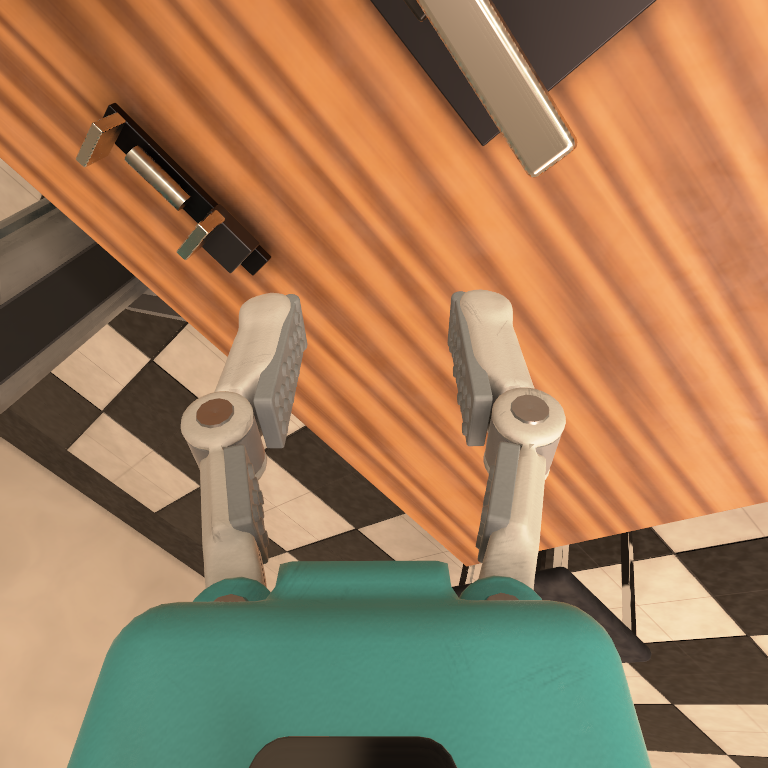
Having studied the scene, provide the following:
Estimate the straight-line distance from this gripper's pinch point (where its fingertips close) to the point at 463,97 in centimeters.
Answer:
40.8

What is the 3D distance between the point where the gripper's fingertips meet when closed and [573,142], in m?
0.174

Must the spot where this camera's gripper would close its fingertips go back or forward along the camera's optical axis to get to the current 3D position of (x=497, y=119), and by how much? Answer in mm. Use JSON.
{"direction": "forward", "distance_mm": 123}

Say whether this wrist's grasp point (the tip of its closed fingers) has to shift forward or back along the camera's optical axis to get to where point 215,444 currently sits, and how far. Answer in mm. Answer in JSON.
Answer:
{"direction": "back", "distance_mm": 28}

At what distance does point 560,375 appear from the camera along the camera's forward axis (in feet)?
2.051

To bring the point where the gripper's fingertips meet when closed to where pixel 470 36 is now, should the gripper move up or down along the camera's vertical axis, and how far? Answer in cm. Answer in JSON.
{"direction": "up", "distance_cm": 14.4}

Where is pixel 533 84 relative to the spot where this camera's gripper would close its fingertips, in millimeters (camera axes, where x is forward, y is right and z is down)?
(110, 67, -122)

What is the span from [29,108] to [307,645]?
29.89 inches

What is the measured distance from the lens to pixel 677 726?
2879 mm

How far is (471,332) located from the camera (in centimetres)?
11.0

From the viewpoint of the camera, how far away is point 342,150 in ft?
1.728

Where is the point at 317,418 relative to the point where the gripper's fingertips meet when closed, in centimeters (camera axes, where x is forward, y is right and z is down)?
(69.4, -10.1, 6.2)

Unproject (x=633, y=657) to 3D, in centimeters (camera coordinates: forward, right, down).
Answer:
(160.2, 75.6, 82.9)

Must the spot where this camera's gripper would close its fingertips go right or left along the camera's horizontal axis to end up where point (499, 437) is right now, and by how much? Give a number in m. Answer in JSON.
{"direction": "right", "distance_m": 0.022}

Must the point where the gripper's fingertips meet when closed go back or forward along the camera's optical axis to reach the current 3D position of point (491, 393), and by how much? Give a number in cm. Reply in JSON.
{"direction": "back", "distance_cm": 2.1}

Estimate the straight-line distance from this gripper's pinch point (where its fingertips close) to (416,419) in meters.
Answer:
0.633

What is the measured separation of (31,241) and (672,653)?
2884 mm

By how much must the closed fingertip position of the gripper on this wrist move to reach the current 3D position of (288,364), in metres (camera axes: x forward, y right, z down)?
(-0.009, -0.018, 0.005)

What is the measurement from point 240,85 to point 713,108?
41.8cm

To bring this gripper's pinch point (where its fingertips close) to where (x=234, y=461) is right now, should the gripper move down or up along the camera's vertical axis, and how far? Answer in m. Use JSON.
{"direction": "down", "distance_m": 0.022}
